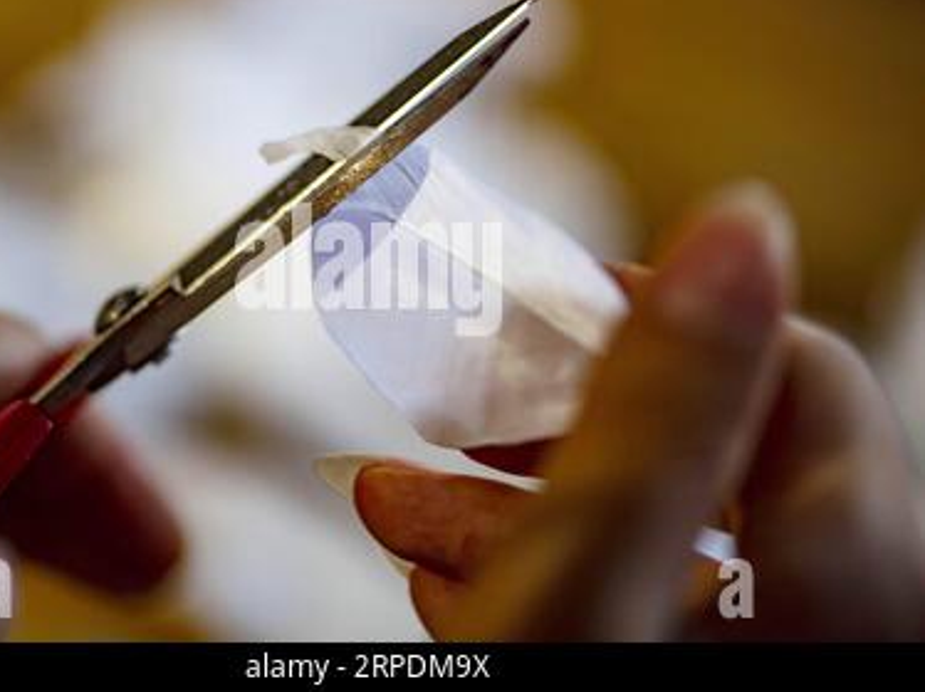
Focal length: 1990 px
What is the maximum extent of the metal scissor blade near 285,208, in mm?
I'd guess 75 mm.
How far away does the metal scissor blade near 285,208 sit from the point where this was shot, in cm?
Close to 23.3 cm.
